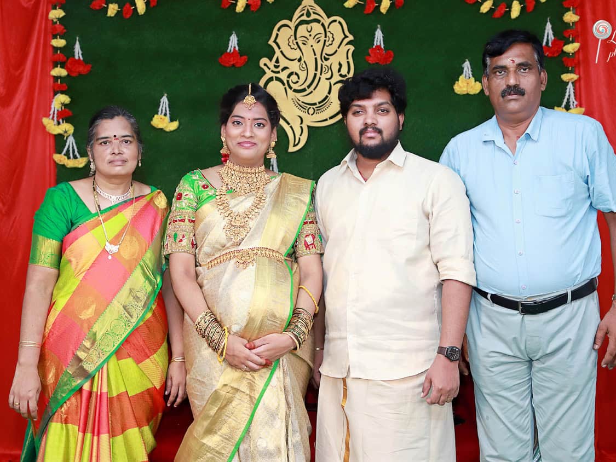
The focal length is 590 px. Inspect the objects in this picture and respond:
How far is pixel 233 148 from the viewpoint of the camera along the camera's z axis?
2.20 meters

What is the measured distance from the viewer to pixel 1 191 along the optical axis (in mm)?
3123

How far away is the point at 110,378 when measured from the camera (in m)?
2.19

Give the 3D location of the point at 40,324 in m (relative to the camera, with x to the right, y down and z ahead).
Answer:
(-1.00, 0.35, 2.22)

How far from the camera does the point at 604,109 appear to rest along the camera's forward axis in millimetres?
2895

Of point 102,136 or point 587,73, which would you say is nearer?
point 102,136

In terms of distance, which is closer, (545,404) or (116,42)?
(545,404)

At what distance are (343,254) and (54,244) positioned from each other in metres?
1.10

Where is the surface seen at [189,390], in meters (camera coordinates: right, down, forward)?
(-0.43, 0.57, 2.12)

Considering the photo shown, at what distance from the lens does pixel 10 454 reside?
10.1 feet

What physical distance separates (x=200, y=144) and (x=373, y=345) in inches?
65.3

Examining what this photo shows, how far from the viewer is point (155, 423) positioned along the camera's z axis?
7.70 ft

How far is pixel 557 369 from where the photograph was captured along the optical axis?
6.85 ft

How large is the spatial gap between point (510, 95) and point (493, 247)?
56 cm

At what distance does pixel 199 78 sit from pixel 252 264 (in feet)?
4.78

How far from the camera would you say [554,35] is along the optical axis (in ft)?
9.74

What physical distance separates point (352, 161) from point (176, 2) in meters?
1.60

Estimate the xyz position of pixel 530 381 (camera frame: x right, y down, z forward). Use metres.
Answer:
(0.84, 0.57, 2.19)

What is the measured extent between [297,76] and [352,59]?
0.98ft

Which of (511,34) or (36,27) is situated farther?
(36,27)

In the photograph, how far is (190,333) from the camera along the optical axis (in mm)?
2150
